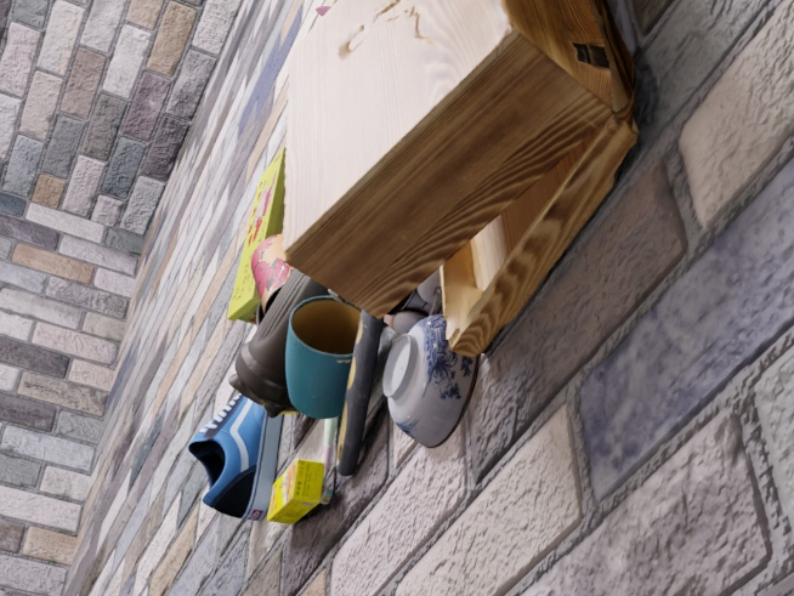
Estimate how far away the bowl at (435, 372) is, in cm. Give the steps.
Edge pixels: (432, 314), (431, 447)
Physical span ≈ 10.7 cm
Apparent span = √((432 - 431)² + (447 - 314)²) = 133 px
Focal length ≈ 1110 px
Distance from the camera = focal length × physical span / apparent span = 1110 × 10.7 / 133 = 89.3 cm
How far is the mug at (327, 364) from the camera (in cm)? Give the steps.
Edge pixels: (329, 295), (305, 416)
Physical span ≈ 12.1 cm
Apparent span = √((329 - 305)² + (416 - 295)²) = 123 px
Distance from the camera = focal length × physical span / apparent span = 1110 × 12.1 / 123 = 109.2 cm
